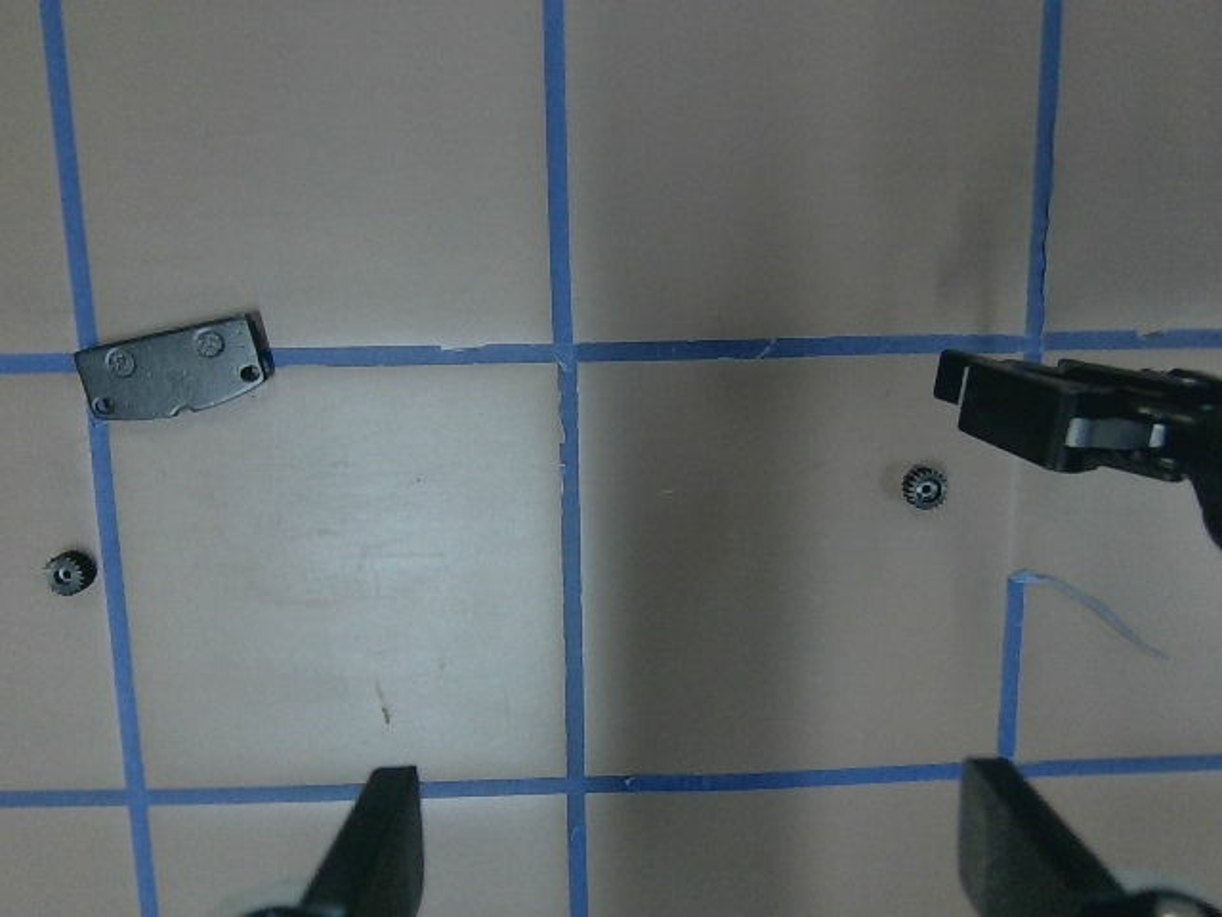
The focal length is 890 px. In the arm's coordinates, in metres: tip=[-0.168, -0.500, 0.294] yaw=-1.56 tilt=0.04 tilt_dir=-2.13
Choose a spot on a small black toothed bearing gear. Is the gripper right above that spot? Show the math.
Small black toothed bearing gear: at (69, 572)
Where the gripper would land: (623, 492)
Error right in the picture ≈ -0.289 m
Error up in the picture ≈ -0.035 m
Picture right, in the arm's axes = (cos(yaw), sin(yaw)) = (cos(-1.56), sin(-1.56)) = (0.011, -1.000)
Picture up, in the arm's axes = (-sin(yaw), cos(yaw)) = (1.000, 0.011)
Move = error right × picture right + error up × picture up = -0.289 × (0.011, -1.000) + (-0.035) × (1.000, 0.011) = (-0.038, 0.289) m
Target = tip + move = (-0.168, -0.500) + (-0.038, 0.289) = (-0.206, -0.211) m
Length of the move = √((-0.038)² + 0.289²) = 0.291 m
Lined up (within 0.02 m)? 0.291 ≥ 0.02, so no
